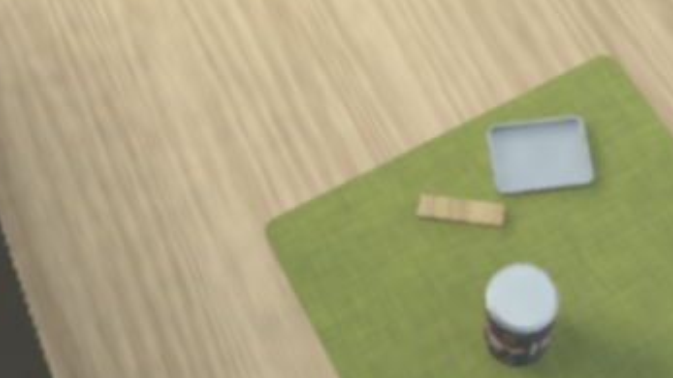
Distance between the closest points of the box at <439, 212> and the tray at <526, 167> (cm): 1.3
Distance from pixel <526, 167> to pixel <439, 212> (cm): 11.0
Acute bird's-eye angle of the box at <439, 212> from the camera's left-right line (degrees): 10
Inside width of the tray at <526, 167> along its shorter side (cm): 7.7
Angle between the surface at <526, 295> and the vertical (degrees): 90
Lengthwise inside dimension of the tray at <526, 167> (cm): 9.9
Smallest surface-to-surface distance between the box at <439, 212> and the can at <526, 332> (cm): 8.5
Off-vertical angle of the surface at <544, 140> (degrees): 90
